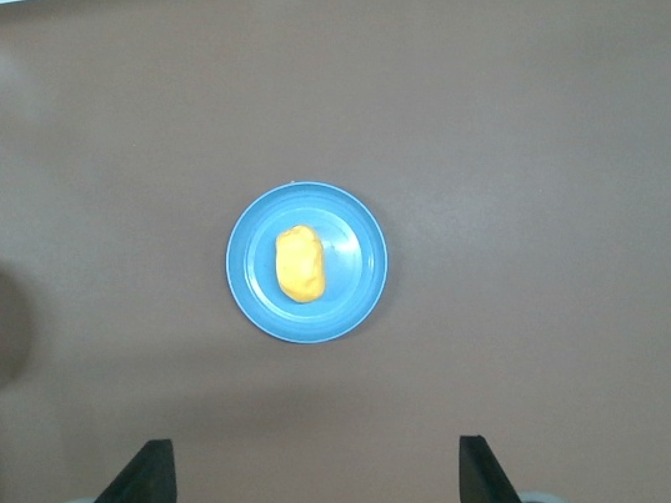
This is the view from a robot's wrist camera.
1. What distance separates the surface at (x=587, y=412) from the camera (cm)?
59.0 cm
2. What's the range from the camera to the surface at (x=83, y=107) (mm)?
634 mm
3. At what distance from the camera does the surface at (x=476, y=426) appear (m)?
0.595 m
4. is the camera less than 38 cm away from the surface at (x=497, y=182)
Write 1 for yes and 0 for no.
0
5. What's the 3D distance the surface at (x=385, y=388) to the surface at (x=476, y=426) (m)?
0.124 m
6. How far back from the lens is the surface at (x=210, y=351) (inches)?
24.2 in
